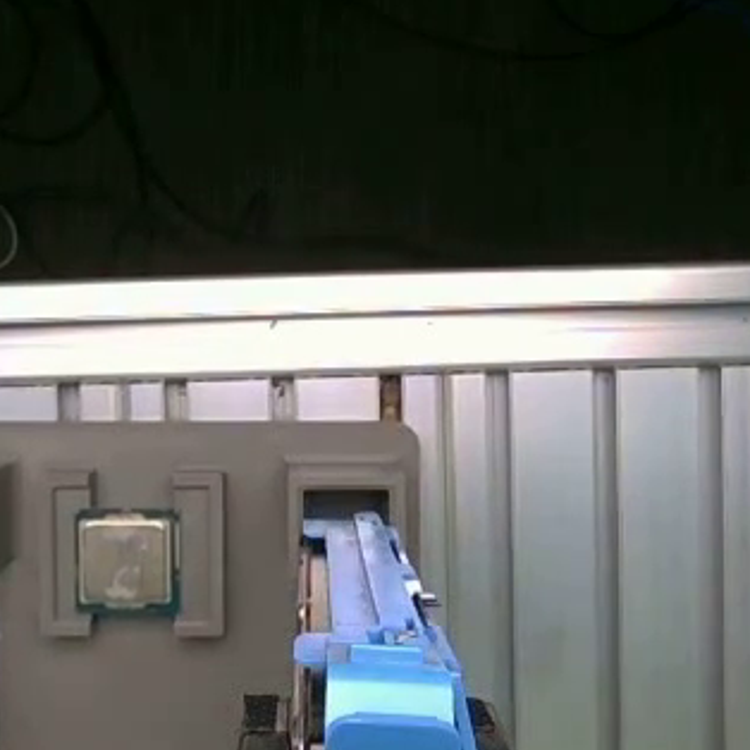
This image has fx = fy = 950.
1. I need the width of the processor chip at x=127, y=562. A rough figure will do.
4 centimetres.
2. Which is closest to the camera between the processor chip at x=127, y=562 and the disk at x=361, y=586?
The disk.
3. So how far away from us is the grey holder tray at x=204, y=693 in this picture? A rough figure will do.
35 centimetres.
